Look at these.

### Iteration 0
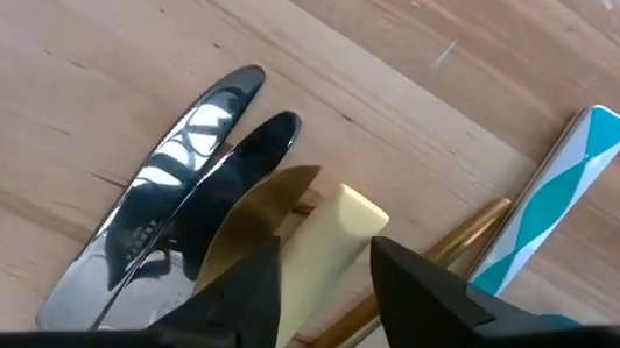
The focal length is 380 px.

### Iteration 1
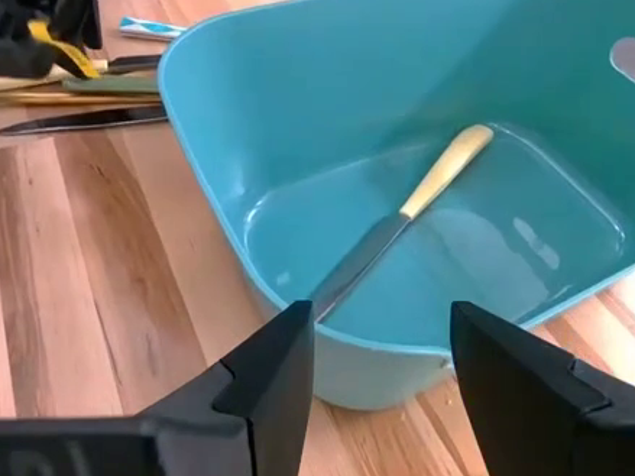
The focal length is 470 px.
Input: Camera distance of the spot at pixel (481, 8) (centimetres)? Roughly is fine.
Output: 27 cm
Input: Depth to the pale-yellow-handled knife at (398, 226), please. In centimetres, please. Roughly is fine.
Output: 29 cm
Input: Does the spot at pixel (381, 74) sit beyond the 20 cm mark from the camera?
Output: yes
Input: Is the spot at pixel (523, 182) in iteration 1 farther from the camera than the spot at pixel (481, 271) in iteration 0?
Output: yes
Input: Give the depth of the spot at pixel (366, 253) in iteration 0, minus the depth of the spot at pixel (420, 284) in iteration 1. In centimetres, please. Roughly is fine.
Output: -15 cm
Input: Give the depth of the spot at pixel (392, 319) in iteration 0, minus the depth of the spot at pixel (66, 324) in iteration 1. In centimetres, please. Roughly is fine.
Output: -17 cm
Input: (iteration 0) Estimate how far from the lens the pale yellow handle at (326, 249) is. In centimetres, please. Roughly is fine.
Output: 11 cm
